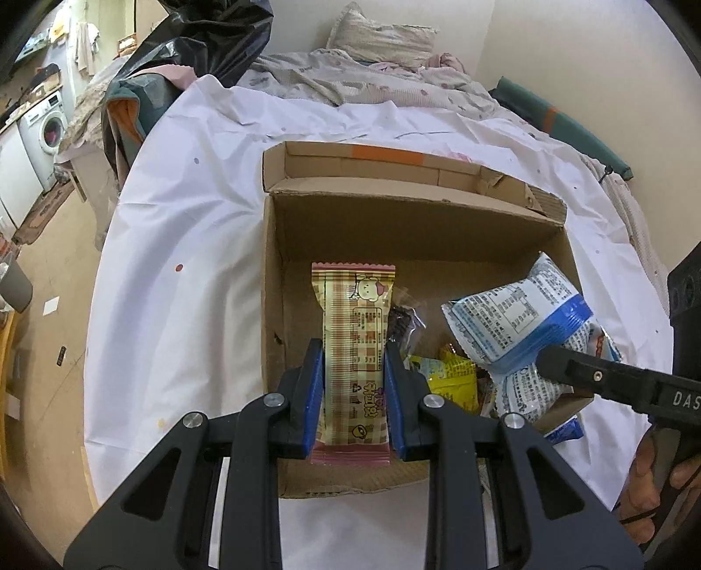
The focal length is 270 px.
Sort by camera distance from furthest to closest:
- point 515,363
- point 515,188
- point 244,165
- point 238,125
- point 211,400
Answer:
1. point 238,125
2. point 244,165
3. point 515,188
4. point 211,400
5. point 515,363

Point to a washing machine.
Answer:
(47, 127)

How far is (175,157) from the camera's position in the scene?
0.957 feet

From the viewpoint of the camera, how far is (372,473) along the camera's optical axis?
5.28 inches

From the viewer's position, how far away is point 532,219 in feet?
0.666

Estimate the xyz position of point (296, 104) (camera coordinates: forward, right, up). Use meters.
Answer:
(0.600, -0.148, 0.474)

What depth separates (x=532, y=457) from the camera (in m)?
0.050

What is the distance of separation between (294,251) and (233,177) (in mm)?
221

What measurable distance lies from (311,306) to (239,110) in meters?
0.439

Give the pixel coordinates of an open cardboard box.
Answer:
(275,272)

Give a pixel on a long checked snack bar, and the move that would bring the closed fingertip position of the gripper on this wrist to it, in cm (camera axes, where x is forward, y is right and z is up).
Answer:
(355, 350), offset (-1.8, 0.1, 0.5)

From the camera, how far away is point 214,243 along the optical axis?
0.295m

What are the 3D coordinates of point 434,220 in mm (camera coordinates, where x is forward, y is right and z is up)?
(204, 65, 48)

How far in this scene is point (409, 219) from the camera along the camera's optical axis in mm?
200

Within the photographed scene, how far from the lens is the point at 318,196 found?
0.166 metres

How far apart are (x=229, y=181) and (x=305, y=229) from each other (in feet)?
0.781

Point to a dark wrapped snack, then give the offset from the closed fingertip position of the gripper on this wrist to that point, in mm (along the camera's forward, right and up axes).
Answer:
(401, 324), offset (111, 45, -5)

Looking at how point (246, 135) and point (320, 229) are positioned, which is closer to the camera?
point (320, 229)

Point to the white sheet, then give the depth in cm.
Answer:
[184, 245], 28.2 cm

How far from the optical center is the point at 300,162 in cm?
31.3

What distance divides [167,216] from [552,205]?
0.450 meters

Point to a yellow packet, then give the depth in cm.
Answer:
[455, 381], 19.3 cm

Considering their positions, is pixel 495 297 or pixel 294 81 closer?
pixel 495 297
